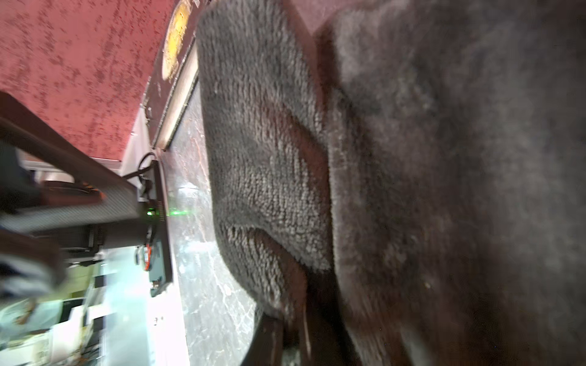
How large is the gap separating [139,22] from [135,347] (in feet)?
1.848

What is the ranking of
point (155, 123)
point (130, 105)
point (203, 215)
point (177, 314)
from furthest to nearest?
point (130, 105), point (155, 123), point (177, 314), point (203, 215)

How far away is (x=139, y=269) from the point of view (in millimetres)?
396

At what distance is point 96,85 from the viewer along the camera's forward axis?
0.437 m

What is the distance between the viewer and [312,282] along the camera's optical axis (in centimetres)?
8.2

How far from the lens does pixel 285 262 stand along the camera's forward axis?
0.079 meters

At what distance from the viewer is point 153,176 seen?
348mm

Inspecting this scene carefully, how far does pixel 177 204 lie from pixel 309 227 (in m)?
0.271

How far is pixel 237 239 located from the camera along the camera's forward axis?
0.268 feet

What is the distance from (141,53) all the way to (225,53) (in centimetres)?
48.4

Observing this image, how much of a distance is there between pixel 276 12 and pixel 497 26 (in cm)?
6.6

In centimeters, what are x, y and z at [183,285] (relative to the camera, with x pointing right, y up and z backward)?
(-13.2, -12.2, -25.7)

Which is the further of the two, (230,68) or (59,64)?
(59,64)

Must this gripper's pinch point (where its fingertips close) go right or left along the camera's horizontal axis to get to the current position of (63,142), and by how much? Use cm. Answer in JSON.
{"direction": "left", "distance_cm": 11.2}

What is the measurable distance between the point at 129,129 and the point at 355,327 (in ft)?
2.175

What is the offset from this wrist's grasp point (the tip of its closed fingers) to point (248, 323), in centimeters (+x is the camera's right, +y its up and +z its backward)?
(-3.4, -5.8, -7.2)

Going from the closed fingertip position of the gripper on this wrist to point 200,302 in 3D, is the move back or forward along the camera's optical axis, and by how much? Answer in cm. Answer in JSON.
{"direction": "forward", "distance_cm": 12.8}

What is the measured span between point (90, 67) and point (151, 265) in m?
0.395

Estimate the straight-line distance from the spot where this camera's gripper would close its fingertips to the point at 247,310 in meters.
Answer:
0.096

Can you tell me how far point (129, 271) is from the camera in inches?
17.63

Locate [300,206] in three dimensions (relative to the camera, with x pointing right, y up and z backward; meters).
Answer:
(0.004, -0.009, -0.080)

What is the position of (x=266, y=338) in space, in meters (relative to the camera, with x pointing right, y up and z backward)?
(-0.007, -0.046, -0.065)

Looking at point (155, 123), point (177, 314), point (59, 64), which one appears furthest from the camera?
point (59, 64)

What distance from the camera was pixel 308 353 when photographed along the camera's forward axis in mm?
62

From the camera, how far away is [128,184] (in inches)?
4.40

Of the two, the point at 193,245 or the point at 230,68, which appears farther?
the point at 193,245

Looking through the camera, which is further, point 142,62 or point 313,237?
point 142,62
